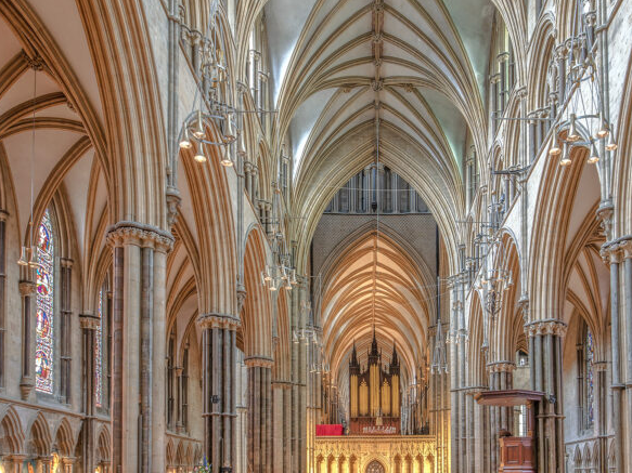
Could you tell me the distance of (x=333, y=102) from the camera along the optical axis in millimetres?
47803

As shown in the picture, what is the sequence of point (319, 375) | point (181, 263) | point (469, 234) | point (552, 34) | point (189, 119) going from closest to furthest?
point (189, 119) → point (552, 34) → point (181, 263) → point (469, 234) → point (319, 375)

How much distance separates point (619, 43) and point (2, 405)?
58.5 ft

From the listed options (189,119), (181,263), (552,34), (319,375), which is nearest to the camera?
(189,119)

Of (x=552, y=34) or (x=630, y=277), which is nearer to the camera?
(x=630, y=277)

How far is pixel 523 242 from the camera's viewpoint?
104ft

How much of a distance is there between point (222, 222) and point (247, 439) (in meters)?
15.0

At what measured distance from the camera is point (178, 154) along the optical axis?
873 inches

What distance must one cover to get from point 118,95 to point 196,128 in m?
1.72

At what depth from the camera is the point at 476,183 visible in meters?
47.1

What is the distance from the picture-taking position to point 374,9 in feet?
132

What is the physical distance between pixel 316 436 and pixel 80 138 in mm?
39053

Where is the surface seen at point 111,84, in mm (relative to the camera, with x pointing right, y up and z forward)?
(-3986, 2966, 19992)

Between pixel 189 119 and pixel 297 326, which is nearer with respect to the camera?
pixel 189 119

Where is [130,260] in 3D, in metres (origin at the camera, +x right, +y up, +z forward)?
(-3.64, -0.47, 20.17)

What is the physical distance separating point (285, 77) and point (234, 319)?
44.4 ft

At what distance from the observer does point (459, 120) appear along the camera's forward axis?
158 ft

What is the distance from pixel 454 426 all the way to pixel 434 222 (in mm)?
13664

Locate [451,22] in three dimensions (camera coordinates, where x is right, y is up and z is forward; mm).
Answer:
(5282, 8377, 38922)

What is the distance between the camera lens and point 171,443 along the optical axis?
43.8 metres

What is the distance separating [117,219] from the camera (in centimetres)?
2029

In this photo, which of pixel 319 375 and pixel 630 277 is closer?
pixel 630 277

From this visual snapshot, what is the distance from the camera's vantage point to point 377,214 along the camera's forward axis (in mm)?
59135
